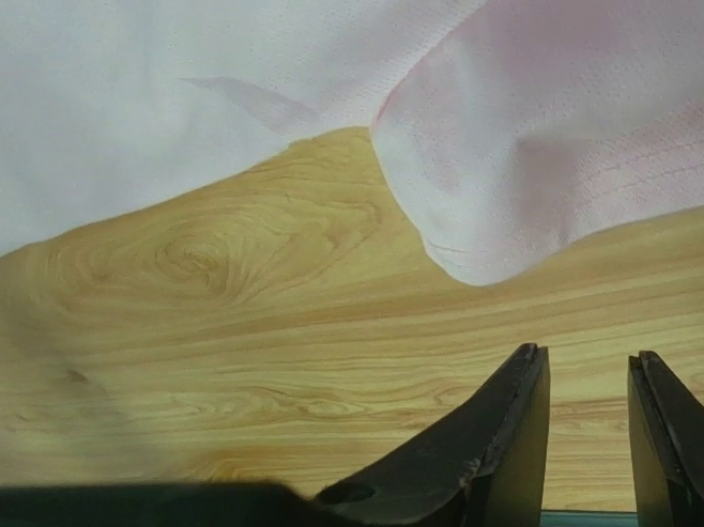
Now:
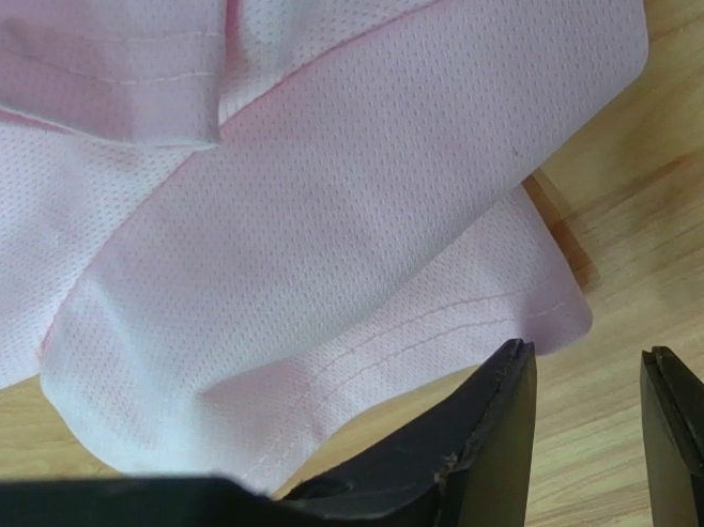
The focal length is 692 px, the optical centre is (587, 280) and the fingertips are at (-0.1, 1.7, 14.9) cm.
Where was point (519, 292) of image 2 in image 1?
out of view
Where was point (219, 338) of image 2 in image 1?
[556, 91]
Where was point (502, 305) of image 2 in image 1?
out of view
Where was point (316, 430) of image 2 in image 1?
[562, 233]
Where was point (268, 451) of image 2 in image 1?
[527, 231]
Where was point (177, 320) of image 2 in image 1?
[524, 73]
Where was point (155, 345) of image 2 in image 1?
[498, 93]
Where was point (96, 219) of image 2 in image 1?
out of view
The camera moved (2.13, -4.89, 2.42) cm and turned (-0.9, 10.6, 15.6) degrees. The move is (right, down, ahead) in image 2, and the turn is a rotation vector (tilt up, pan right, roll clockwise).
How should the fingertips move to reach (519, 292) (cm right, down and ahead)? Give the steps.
Same point in image 1: out of view, so can't triangulate
Depth ≈ 15.0 cm
Right of the camera = (x - centre x) × depth / focal length = (519 - 587) × 15.0 / 692 = -1.5 cm
Down from the camera = (y - centre y) × depth / focal length = (292 - 280) × 15.0 / 692 = 0.3 cm
Offset = (right, down, depth) - fingertips = (-1.5, 0.3, 15.0) - (-0.1, 1.7, 14.9) = (-1.4, -1.4, 0.1) cm
Is that point where the fingertips would close? maybe
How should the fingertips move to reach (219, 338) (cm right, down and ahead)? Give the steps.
Same point in image 1: (556, 91)
Lens distortion: small
Corrected for the turn = (556, 91) rotated by (0.9, -10.6, -15.6) degrees = (372, 107)
Shift in y = 107 - 338 = -231 px
Pixels from centre = 107 - 280 = -173 px
Depth = (focal length × move down - pixels from centre × move ahead) / shift = (692 × (-4.89) - (-173) × 2.42) / (-231) = (-3383.88 - (-418.66)) / (-231) = -2965.22 / (-231) = 12.8 cm
Right of the camera = (x - centre x) × depth / focal length = (219 - 587) × 12.8 / 692 = -6.8 cm
Down from the camera = (y - centre y) × depth / focal length = (338 - 280) × 12.8 / 692 = 1.1 cm
Offset = (right, down, depth) - fingertips = (-6.8, 1.1, 12.8) - (-0.1, 1.7, 14.9) = (-6.7, -0.6, -2.1) cm
Is that point where the fingertips would close? no
